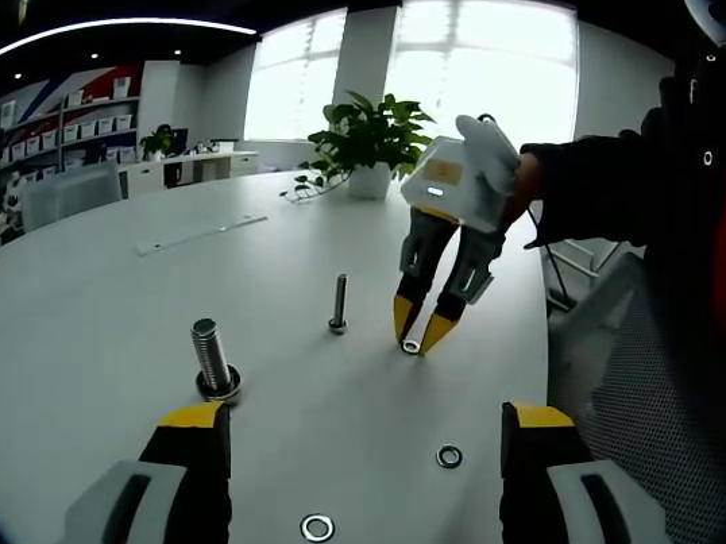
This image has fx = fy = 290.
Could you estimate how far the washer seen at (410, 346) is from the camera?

~0.268 m

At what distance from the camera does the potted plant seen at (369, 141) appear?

~0.807 m

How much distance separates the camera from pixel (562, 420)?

~0.075 m

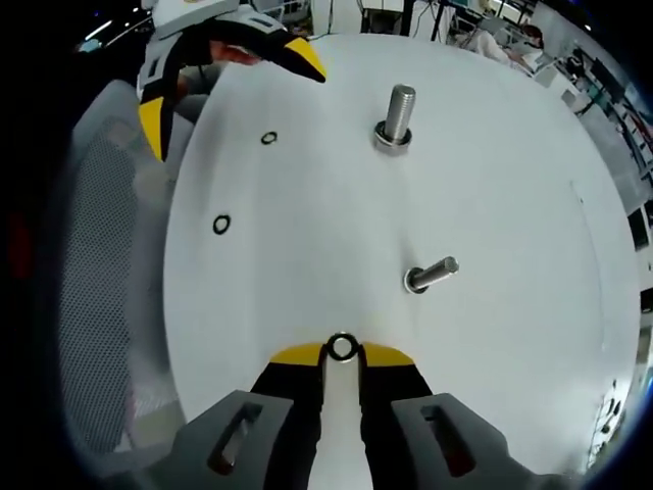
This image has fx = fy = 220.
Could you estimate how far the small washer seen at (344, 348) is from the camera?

~0.124 m

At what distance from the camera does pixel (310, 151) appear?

~0.184 m

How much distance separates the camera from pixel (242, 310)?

~0.147 m

